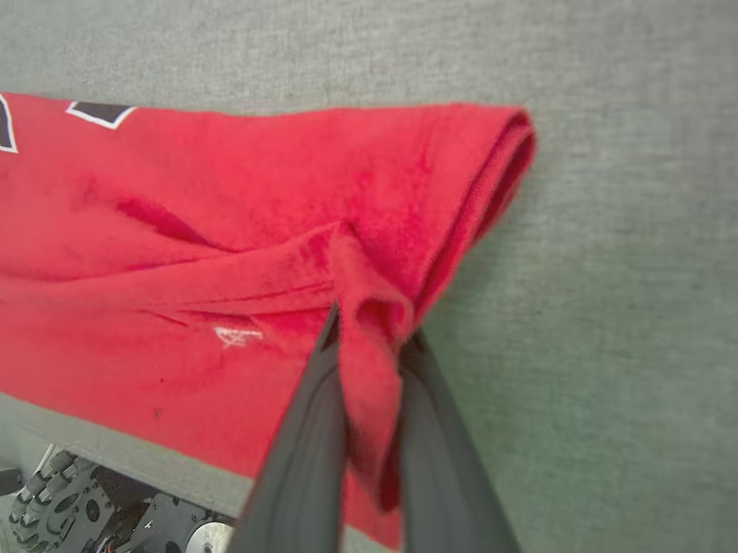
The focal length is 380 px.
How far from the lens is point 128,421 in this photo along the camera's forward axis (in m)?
0.159

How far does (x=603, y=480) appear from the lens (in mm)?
100

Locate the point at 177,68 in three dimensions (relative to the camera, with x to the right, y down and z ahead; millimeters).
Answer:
(-76, -83, 146)

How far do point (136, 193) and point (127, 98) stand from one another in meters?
0.045

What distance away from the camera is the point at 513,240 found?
10.6 centimetres

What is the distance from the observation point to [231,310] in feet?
0.430

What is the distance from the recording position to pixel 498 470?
0.109m

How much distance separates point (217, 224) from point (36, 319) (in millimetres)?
120

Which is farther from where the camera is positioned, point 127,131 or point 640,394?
point 127,131

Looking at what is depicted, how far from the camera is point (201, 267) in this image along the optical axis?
0.424 ft

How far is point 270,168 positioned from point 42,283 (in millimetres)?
130

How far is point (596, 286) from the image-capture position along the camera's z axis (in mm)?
99

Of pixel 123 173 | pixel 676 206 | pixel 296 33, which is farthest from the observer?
pixel 123 173

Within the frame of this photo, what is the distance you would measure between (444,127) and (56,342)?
0.195m

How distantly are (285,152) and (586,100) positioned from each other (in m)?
0.090

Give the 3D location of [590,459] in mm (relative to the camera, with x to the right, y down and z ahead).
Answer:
(61, 50, 101)

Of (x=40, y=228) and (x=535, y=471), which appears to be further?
(x=40, y=228)

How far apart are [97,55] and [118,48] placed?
0.046 ft

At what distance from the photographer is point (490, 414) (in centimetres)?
11.0

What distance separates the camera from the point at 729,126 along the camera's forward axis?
8.9cm

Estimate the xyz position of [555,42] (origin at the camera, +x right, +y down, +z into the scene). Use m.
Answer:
(0.052, -0.065, 0.101)

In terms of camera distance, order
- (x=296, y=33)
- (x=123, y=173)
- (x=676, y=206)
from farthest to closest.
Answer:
(x=123, y=173) > (x=296, y=33) > (x=676, y=206)
